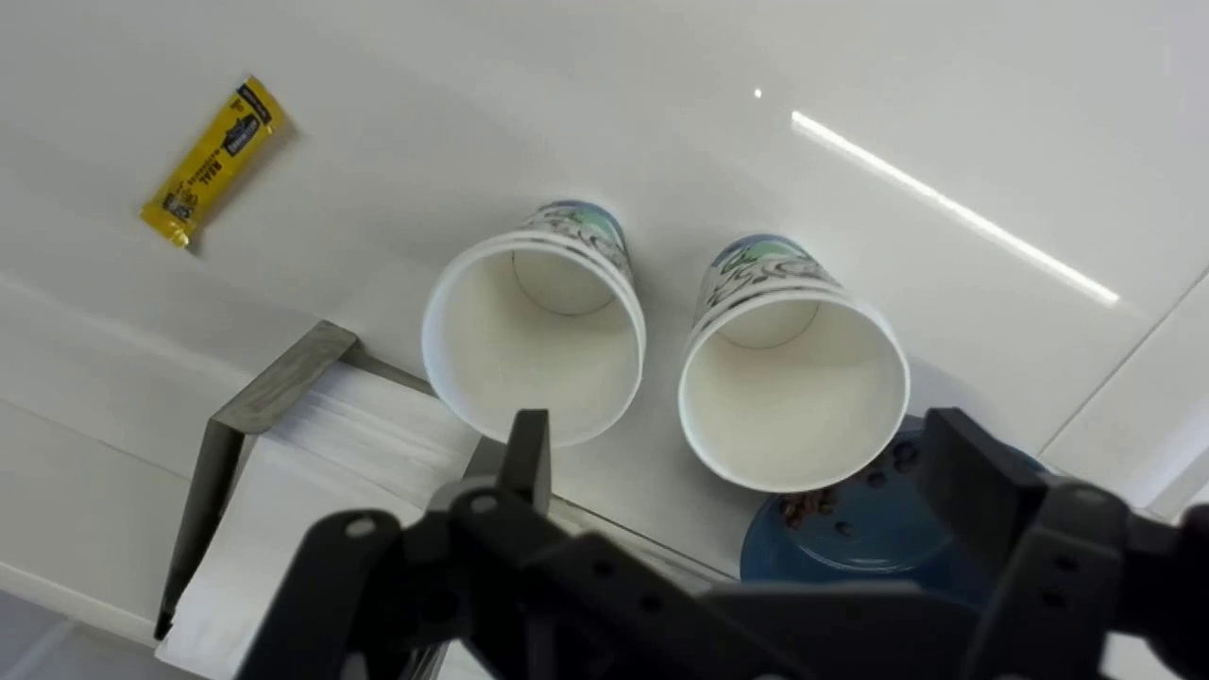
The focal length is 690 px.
Operator: Edge to edge, how wide is the yellow packet near column 241, row 126? I need it in cm.
Robot: approximately 2.5 cm
Operator: What is the depth value of the yellow packet near column 241, row 126? I need it in cm.
Robot: approximately 35.6 cm
Operator: What's the camera depth reading for the swirl-printed white paper cup near column 795, row 379? I need it in cm.
Robot: approximately 34.6 cm
Operator: Distance between the yellow packet near column 241, row 126 and the swirl-printed white paper cup near column 795, row 379 please
I need it in cm.
Robot: approximately 31.0 cm
